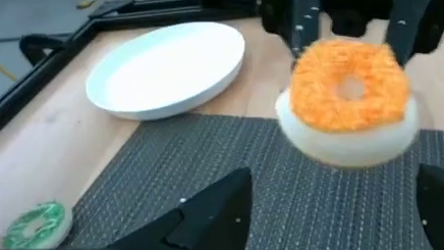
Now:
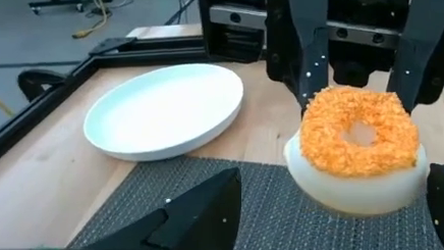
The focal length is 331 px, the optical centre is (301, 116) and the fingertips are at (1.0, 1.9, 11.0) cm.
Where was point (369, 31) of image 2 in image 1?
out of view
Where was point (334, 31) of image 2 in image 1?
out of view
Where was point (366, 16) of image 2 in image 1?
out of view
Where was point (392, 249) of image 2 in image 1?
[396, 197]
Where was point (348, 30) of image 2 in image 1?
out of view
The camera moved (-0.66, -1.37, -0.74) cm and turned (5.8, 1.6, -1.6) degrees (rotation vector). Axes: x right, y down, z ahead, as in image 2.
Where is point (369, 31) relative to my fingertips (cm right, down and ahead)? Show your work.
Match in image 1: out of view, so can't triangulate
Depth: about 17.9 cm
Right of the camera = (x - centre x) * depth / focal length = (369 - 301) * 17.9 / 331 = 3.7 cm
Down from the camera = (y - centre y) * depth / focal length = (31 - 116) * 17.9 / 331 = -4.6 cm
Offset = (right, down, depth) - fingertips = (3.7, -4.6, 17.9) - (1.0, 1.9, 11.0) = (2.7, -6.5, 6.9) cm
Would the fingertips close on that exact spot? no
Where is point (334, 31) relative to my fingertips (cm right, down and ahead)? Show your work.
Match in image 1: out of view, so can't triangulate
Depth: about 18.1 cm
Right of the camera = (x - centre x) * depth / focal length = (334 - 301) * 18.1 / 331 = 1.8 cm
Down from the camera = (y - centre y) * depth / focal length = (31 - 116) * 18.1 / 331 = -4.6 cm
Offset = (right, down, depth) - fingertips = (1.8, -4.6, 18.1) - (1.0, 1.9, 11.0) = (0.8, -6.5, 7.1) cm
Would the fingertips close on that exact spot? no
